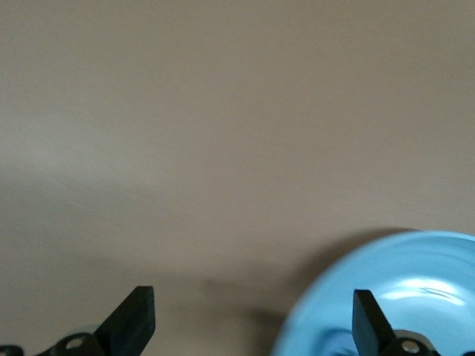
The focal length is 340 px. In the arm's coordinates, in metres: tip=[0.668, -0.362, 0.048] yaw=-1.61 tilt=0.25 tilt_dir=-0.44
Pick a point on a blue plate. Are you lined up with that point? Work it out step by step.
Blue plate: pixel (453, 288)
Spot straight below the gripper: (251, 285)
Gap right in the picture ≈ 0.133 m
Gap up in the picture ≈ -0.005 m
Picture right, in the arm's axes = (cos(yaw), sin(yaw)) = (cos(-1.61), sin(-1.61)) = (-0.039, -0.999)
Picture up, in the arm's axes = (-sin(yaw), cos(yaw)) = (0.999, -0.039)
Move = gap right × picture right + gap up × picture up = 0.133 × (-0.039, -0.999) + (-0.005) × (0.999, -0.039) = (-0.010, -0.133) m
Target = tip + move = (0.668, -0.362) + (-0.010, -0.133) = (0.658, -0.495) m
Length of the move = √((-0.010)² + (-0.133)²) = 0.133 m
Lined up (within 0.02 m)? 0.133 ≥ 0.02, so no
